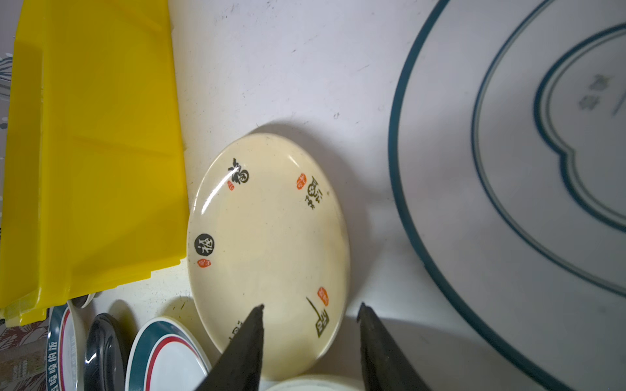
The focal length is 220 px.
**Question:** From pixel x=128, y=104, how far is the cream plate @ x=267, y=237 in inches? Leave out the unit.
**Answer:** 6.9

**Question:** Find the real distance, not the image one, between pixel x=388, y=366 and pixel x=251, y=378. In inches, please. Leave out the unit.
**Answer:** 1.9

**Question:** In terms of distance from the camera, by what margin does the cream plate @ x=267, y=237 exceed pixel x=472, y=218 in inches? Leave out the unit.
**Answer:** 2.5

**Question:** Next, the distance between pixel x=472, y=218 and pixel x=263, y=249. In inches, please. Leave out the unit.
**Answer:** 5.1

**Question:** depth from camera for pixel x=263, y=249
In inches, please. Leave out the unit.
**Answer:** 6.5

**Question:** Work out how far pixel x=218, y=249 is from pixel x=535, y=358. In inches, please. Leave out the unit.
**Answer:** 7.8

